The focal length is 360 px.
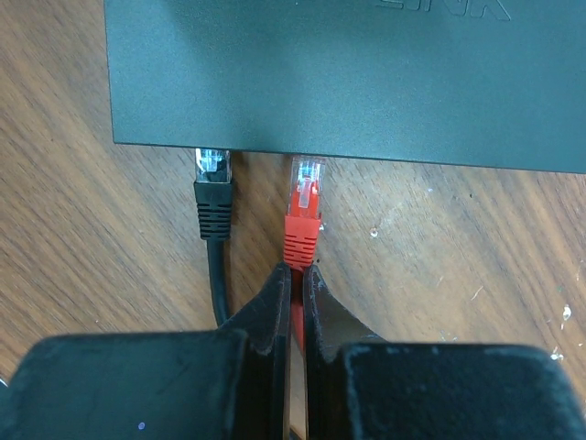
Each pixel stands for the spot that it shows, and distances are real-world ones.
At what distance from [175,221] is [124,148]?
1.28 inches

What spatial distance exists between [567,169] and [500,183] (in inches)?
1.08

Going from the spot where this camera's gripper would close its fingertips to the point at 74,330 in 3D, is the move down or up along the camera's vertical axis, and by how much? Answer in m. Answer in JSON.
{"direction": "down", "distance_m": 0.027}

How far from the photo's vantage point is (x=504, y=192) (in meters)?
0.150

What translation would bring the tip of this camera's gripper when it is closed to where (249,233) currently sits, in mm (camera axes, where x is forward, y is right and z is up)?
(-3, -19, 15)

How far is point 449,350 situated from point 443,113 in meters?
0.098

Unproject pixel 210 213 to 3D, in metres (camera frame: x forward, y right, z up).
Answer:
(0.133, -0.033, 0.005)

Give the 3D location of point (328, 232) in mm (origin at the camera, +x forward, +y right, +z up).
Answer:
(149, 11, -3)

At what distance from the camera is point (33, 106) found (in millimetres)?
126

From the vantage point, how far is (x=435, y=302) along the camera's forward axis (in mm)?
163

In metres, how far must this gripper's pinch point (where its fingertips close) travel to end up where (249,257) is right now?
0.020

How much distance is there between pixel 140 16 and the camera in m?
0.100

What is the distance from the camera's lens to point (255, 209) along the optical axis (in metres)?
0.144

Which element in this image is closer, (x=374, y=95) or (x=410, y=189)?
(x=374, y=95)

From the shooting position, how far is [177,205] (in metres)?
0.141

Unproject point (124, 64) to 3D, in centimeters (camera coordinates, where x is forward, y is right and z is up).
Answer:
(10.3, -5.1, 4.7)

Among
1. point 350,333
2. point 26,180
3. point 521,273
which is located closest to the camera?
point 350,333

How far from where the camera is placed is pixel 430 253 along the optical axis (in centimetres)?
15.6

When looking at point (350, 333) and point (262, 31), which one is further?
point (262, 31)

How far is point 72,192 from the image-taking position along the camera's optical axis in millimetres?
136

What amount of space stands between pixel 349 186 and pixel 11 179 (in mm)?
128

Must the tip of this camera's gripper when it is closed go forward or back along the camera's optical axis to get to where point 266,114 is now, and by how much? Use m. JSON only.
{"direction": "back", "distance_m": 0.040}

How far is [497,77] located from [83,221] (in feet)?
0.511

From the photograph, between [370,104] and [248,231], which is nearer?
[370,104]

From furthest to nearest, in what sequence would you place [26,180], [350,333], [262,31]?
[26,180]
[262,31]
[350,333]

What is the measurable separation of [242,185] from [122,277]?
0.063m

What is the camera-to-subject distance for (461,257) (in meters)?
0.158
